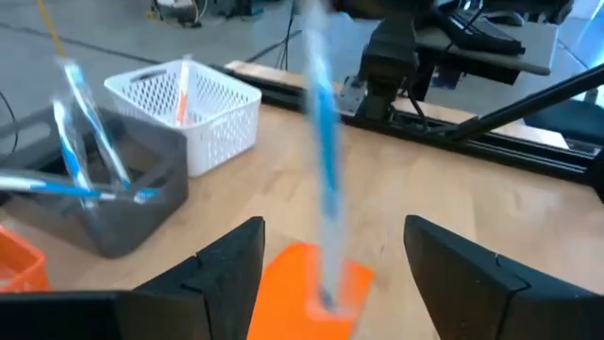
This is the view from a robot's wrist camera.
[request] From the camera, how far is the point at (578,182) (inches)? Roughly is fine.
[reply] 19 inches
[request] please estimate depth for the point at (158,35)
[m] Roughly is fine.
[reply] 3.39 metres
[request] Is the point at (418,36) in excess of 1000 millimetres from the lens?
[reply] no
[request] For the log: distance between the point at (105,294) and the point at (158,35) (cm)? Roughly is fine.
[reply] 403 centimetres
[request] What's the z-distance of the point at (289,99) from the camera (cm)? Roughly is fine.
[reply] 59 centimetres
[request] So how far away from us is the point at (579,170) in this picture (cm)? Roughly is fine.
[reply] 48 centimetres
